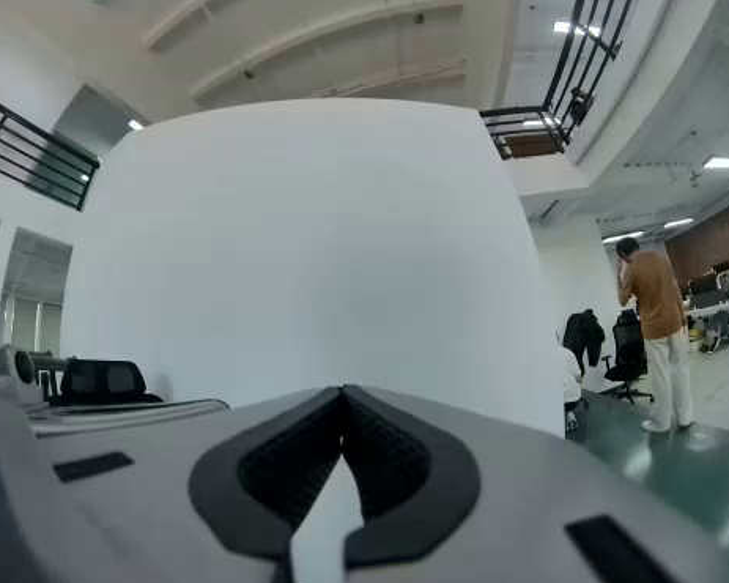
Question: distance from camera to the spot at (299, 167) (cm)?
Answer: Around 89.4 centimeters.

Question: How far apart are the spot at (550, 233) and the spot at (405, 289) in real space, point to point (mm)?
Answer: It's about 3769 millimeters.

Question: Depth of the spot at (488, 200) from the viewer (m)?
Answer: I'd estimate 0.724 meters.

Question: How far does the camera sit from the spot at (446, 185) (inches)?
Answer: That's 30.0 inches.

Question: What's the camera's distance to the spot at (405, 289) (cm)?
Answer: 74.1 centimeters.

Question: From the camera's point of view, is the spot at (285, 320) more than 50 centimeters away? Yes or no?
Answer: yes

